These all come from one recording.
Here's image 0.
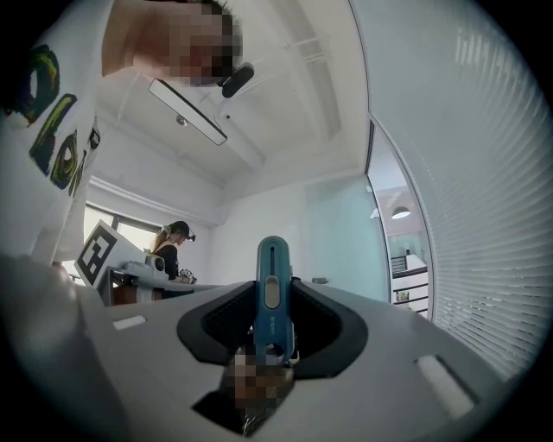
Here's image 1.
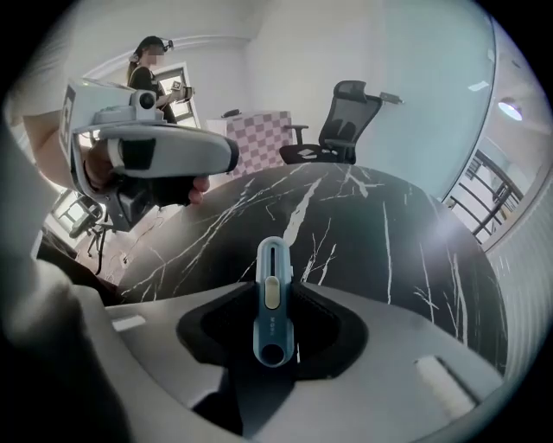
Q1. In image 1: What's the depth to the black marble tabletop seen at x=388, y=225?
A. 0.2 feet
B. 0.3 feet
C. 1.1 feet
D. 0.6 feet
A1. D.

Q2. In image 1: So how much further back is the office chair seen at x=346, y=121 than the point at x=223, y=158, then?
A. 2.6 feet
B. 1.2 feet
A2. A.

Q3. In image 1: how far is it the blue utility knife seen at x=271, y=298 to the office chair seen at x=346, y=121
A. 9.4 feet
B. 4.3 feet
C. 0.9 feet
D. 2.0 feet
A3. B.

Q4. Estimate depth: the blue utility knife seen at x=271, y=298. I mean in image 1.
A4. 0.3 feet

